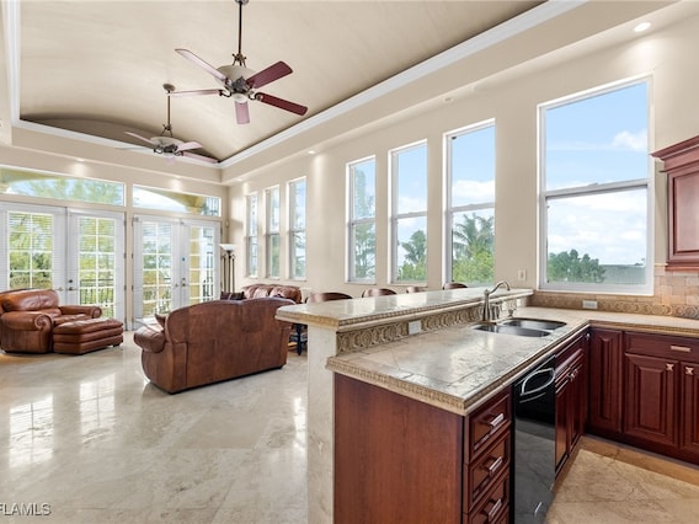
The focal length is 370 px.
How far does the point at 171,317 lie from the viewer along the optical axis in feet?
12.3

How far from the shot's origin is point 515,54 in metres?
3.66

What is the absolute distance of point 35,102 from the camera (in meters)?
6.15

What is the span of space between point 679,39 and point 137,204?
28.5 ft

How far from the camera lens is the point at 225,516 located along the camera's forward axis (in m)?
2.05

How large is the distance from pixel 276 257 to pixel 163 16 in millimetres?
4602

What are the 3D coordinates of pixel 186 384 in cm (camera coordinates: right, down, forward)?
(-171, 129, 389)

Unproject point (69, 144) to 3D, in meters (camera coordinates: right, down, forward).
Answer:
(-5.08, -2.14, 6.80)

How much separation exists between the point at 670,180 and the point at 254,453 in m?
3.94

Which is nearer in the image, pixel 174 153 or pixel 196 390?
pixel 196 390

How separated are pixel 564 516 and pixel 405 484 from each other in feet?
4.29

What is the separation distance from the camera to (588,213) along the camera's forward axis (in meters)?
3.61

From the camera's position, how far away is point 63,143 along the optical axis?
6.74m

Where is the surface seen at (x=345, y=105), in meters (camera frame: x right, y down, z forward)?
(-0.06, -2.38, 5.56)

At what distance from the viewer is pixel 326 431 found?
1.73 metres

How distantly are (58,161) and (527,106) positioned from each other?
7820 millimetres

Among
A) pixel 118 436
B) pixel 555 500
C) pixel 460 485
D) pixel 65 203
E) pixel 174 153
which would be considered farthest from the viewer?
pixel 65 203

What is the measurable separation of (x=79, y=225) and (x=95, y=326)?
101 inches

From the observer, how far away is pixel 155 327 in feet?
13.5

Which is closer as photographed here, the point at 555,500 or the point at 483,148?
the point at 555,500

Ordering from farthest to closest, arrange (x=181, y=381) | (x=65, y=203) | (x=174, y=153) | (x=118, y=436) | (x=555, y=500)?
1. (x=65, y=203)
2. (x=174, y=153)
3. (x=181, y=381)
4. (x=118, y=436)
5. (x=555, y=500)

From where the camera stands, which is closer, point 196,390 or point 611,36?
point 611,36

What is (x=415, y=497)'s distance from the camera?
4.58 ft
